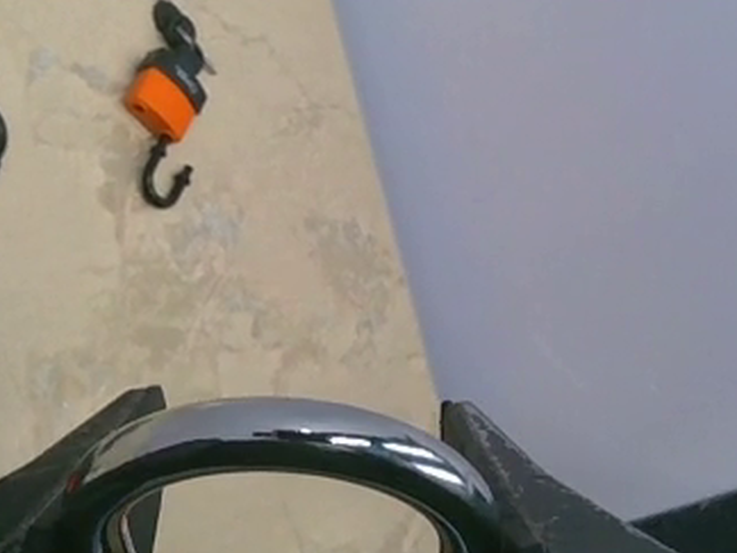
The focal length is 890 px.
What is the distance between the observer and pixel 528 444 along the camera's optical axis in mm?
794

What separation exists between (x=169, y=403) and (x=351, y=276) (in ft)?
0.729

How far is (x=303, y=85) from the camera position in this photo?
0.698 m

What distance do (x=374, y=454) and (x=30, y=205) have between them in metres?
0.408

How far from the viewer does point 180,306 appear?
0.540 m

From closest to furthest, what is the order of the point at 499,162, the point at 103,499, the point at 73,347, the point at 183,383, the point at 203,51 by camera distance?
the point at 103,499 < the point at 73,347 < the point at 183,383 < the point at 203,51 < the point at 499,162

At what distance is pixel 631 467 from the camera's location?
0.751m

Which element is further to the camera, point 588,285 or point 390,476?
point 588,285

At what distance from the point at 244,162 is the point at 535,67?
0.269 metres

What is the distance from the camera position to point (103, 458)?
10.2 centimetres

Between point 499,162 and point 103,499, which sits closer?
point 103,499

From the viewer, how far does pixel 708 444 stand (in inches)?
28.13

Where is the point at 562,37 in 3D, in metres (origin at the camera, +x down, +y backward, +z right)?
(-0.193, -0.717, 0.157)

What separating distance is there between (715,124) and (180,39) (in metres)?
0.398

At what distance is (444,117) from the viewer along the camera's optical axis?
0.781 meters

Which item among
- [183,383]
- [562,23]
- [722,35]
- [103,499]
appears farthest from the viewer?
[562,23]

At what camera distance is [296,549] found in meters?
0.586

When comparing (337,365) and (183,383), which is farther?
(337,365)

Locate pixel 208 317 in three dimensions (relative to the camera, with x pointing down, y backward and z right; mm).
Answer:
(26, -558, -101)

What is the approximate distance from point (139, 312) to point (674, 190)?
422 mm

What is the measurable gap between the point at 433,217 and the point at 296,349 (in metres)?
0.232

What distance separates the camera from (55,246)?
0.470m

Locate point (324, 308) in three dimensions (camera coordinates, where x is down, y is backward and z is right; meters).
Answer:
(0.023, -0.662, -0.033)
